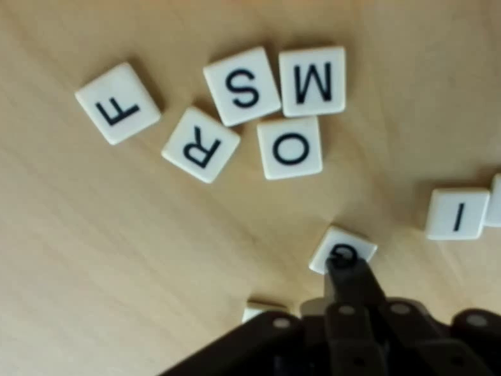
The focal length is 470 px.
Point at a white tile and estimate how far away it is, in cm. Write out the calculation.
Position in the image: (116, 101)
Edges: (93, 122), (145, 88)
Apparent size = √((145 − 93)² + (122 − 88)²) = 62 px
Real size ≈ 1.9 cm
Depth = focal length × real size / apparent size = 470 × 1.9 / 62 = 14.4 cm
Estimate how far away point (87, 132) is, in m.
0.15
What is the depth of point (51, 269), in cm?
17.3
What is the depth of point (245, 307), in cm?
18.2
